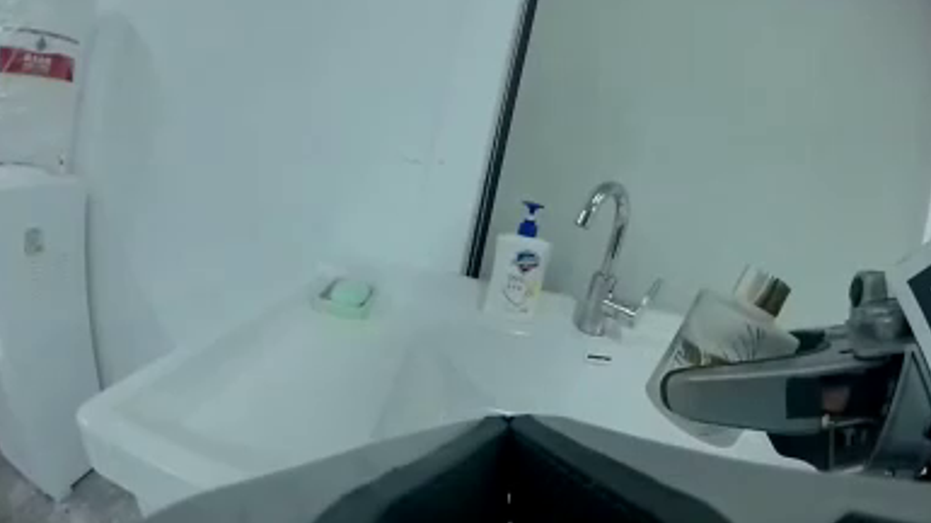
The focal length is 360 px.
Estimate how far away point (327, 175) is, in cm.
65.1
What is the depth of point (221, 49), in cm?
61.6
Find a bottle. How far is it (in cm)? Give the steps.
Pixel: (521, 265)
Edges: (508, 315), (532, 201)
Apparent size = √((532 - 508)² + (315 - 201)²) = 116 px
Physical size ≈ 19.4 cm
Depth = focal length × physical size / apparent size = 360 × 19.4 / 116 = 60.2 cm
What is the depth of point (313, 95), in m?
0.631
